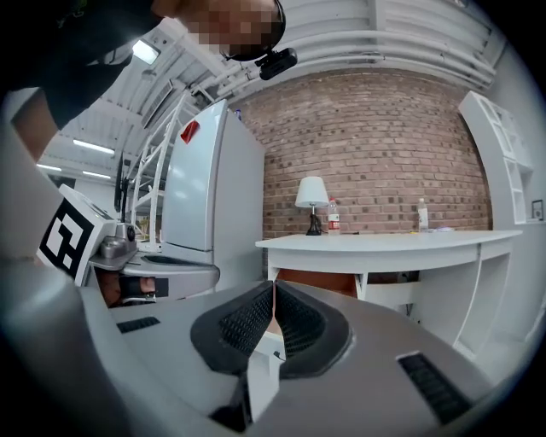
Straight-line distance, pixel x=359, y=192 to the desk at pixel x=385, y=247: 671mm.
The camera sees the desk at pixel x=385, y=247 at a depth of 257mm.
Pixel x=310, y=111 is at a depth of 967mm.
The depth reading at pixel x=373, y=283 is 695mm.
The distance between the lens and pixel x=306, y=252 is 393mm.
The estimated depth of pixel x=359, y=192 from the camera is 793mm.
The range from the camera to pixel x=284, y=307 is 88mm.
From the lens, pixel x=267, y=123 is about 1141mm away.
